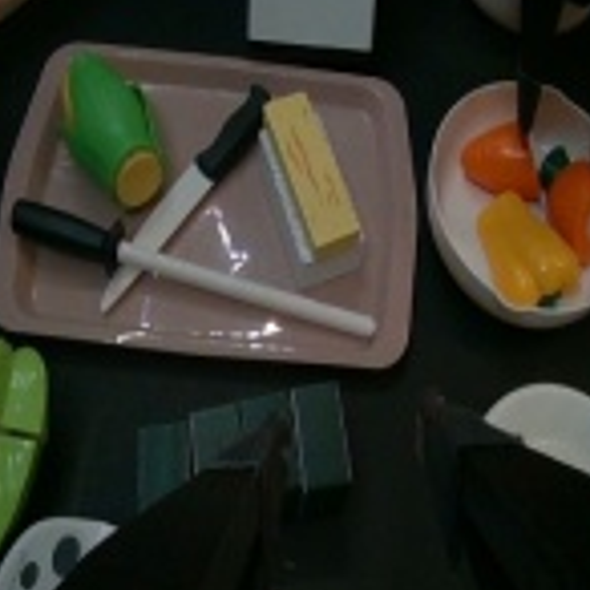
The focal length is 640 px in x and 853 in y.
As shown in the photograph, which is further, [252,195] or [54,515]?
[252,195]

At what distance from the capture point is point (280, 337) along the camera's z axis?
32.0cm

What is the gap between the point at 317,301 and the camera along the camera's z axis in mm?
323

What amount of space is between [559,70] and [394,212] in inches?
5.64

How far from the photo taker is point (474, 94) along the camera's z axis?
0.35 m

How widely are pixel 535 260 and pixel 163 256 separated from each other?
18.9cm

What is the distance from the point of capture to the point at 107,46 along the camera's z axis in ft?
1.24

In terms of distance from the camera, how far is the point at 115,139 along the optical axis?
0.32m

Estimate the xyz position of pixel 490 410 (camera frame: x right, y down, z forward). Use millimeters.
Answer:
(98, 43, 312)

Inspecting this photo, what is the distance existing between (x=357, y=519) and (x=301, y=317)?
8.1 centimetres

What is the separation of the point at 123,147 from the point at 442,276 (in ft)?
0.56

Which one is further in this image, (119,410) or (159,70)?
(159,70)

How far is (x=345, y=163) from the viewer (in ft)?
1.19

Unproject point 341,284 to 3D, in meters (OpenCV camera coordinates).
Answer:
(0.025, -0.004, 0.334)

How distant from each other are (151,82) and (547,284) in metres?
0.24

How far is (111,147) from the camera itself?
0.32 metres

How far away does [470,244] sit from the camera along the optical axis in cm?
33.9

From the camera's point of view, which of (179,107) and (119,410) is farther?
(179,107)

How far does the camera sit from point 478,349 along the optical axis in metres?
0.32

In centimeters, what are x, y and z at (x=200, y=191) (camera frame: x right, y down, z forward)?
(-5.0, -4.1, 34.2)

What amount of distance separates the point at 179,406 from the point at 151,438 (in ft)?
0.15
